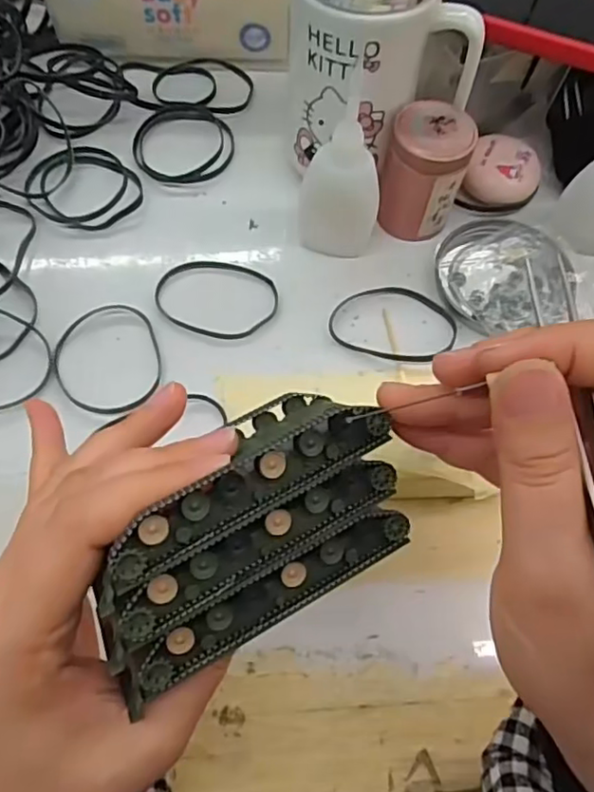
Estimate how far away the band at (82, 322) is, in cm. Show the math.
Endpoints: (107, 304), (107, 416)
Actual size ≈ 6.0 cm
Apparent size = 416 − 304 = 112 px
Focal length ≈ 610 px
Distance = focal length × actual size ÷ apparent size = 610 × 6.0 ÷ 112 = 32.7 cm
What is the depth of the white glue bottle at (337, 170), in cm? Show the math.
Endpoints: (360, 57), (350, 258)
Actual size ≈ 10.8 cm
Apparent size = √((360 − 350)² + (258 − 57)²) = 201 px
Distance = focal length × actual size ÷ apparent size = 610 × 10.8 ÷ 201 = 32.8 cm
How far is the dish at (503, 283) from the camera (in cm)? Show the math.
Endpoints: (435, 277), (575, 277)
Actual size ≈ 8.1 cm
Apparent size = 575 − 435 = 140 px
Distance = focal length × actual size ÷ apparent size = 610 × 8.1 ÷ 140 = 35.3 cm
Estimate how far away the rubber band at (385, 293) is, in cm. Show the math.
Endpoints: (334, 308), (456, 338)
Actual size ≈ 7.1 cm
Apparent size = √((456 − 334)² + (338 − 308)²) = 126 px
Distance = focal length × actual size ÷ apparent size = 610 × 7.1 ÷ 126 = 34.4 cm
